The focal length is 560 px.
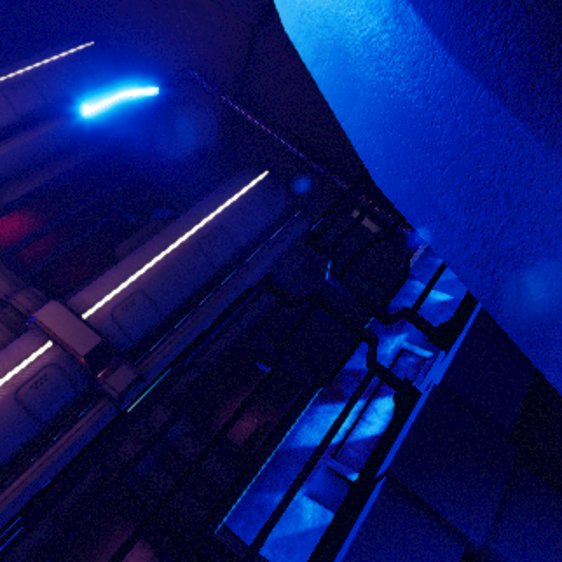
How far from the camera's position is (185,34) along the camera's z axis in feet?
32.7

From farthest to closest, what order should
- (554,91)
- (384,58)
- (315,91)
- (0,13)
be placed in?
(0,13) → (315,91) → (384,58) → (554,91)

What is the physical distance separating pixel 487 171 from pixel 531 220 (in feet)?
0.96

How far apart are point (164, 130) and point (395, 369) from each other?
9.22m

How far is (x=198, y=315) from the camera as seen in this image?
371 inches

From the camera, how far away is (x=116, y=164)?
38.8 feet

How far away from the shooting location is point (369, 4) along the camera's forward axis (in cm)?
272

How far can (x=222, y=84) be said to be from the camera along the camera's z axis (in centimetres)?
1023

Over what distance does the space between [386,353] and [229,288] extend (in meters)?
5.62

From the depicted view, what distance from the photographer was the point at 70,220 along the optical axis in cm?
1092

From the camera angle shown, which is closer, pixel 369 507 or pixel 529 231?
pixel 529 231

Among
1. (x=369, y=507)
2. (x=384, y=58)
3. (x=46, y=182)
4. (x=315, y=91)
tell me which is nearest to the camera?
(x=384, y=58)

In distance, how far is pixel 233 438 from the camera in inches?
375

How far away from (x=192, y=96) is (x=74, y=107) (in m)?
2.27

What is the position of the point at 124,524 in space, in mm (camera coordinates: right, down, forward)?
(-2077, 3283, 8650)

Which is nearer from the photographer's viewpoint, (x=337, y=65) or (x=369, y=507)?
(x=369, y=507)

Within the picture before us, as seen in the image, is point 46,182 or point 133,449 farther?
point 46,182

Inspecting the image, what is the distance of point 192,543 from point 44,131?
31.6ft

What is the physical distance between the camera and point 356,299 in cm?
379

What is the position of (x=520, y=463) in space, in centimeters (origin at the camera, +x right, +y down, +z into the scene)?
(137, 101, 315)

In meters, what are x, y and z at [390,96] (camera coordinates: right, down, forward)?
(0.57, -0.96, 2.74)

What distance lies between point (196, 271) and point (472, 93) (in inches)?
302

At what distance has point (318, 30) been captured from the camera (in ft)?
10.6
